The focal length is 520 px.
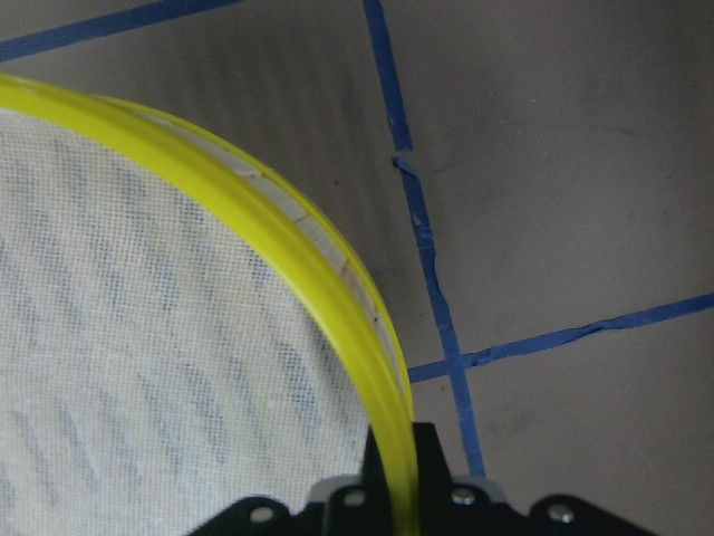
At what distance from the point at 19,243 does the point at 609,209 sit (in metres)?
0.295

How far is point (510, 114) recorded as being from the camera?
0.969 feet

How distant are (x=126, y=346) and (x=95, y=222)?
38mm

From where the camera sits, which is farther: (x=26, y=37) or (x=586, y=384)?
(x=586, y=384)

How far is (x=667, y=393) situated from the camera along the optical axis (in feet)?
1.088

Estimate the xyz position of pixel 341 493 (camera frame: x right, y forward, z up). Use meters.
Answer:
(-0.004, 0.117, -0.051)

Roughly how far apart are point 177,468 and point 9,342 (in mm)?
65

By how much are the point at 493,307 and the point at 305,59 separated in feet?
0.594

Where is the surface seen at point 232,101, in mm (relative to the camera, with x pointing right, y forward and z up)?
(-70, 289, 93)

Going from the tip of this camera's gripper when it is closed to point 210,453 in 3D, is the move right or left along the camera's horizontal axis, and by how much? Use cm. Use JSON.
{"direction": "left", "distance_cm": 5.9}

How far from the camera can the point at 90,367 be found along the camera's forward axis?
0.160 meters

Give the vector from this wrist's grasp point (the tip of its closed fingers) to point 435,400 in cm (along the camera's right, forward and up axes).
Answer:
(3.6, 16.7, -2.6)

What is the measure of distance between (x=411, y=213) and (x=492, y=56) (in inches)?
3.85

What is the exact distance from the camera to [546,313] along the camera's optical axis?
31.9cm

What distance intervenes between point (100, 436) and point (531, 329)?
244mm

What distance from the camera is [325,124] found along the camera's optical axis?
29.3 cm

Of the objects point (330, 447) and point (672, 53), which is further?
point (672, 53)

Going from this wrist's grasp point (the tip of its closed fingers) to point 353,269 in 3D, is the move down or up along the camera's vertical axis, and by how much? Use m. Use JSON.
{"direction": "up", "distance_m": 0.057}

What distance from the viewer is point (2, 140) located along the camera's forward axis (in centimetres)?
13.9

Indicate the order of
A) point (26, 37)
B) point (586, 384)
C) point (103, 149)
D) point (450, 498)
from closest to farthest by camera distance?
point (450, 498) < point (103, 149) < point (26, 37) < point (586, 384)

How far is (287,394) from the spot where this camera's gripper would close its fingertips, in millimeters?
39

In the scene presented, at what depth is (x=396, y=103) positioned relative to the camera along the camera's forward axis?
292 mm

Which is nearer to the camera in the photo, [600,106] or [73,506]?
[73,506]

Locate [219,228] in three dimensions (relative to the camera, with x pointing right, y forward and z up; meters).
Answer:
(-0.038, 0.141, 0.011)

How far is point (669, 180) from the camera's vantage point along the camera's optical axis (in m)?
0.306

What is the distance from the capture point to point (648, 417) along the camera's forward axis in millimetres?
335

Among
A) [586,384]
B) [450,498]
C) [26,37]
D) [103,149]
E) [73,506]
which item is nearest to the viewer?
[450,498]
